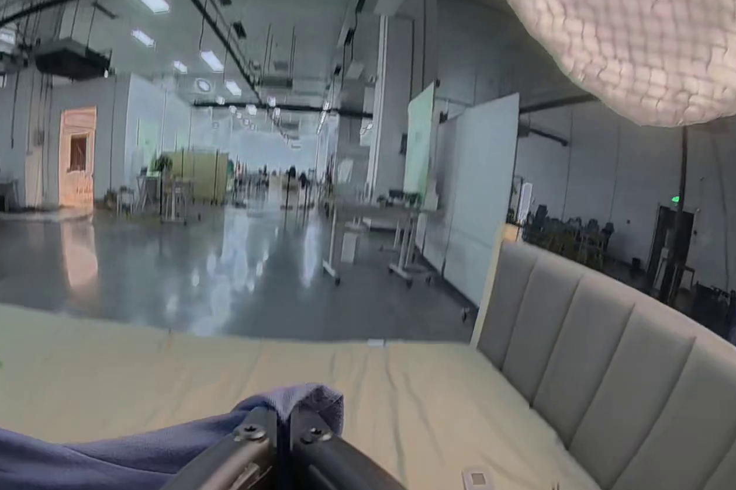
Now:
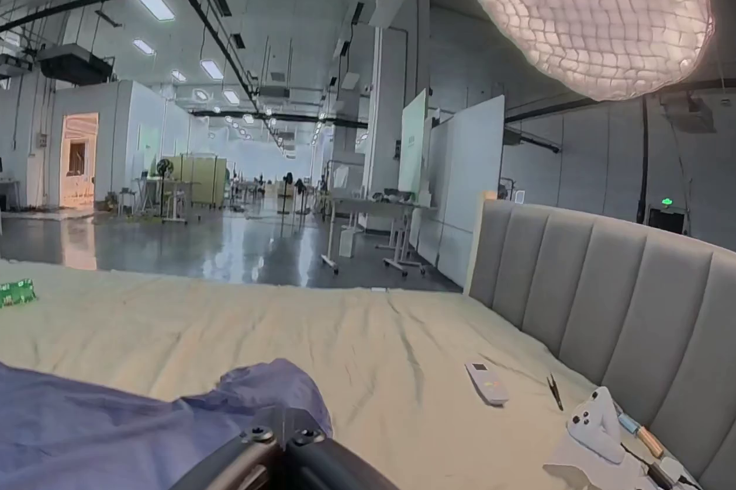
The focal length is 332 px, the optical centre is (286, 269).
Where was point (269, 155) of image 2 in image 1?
[273, 145]
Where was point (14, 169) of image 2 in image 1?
[12, 168]
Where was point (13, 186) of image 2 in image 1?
[11, 186]
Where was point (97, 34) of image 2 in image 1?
[93, 27]
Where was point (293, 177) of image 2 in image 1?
[297, 170]
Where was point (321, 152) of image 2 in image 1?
[326, 143]
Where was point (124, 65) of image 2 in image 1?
[123, 57]
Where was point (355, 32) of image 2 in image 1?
[360, 20]
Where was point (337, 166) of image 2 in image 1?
[342, 160]
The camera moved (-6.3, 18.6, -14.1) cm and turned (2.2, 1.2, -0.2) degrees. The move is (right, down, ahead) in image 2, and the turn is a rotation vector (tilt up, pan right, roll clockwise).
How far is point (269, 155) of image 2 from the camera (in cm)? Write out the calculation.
In image 1: (273, 145)
Lens distortion: small
With the camera's turn undone = (273, 145) rotated by (-2.2, -1.2, 0.2) degrees = (267, 159)
Disparity in y = 159 - 155 = 4 px, too small to triangulate
Estimated depth ≈ 704.7 cm
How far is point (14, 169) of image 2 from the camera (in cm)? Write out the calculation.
In image 1: (12, 168)
Lens distortion: too large to triangulate
Estimated depth ≈ 544.1 cm
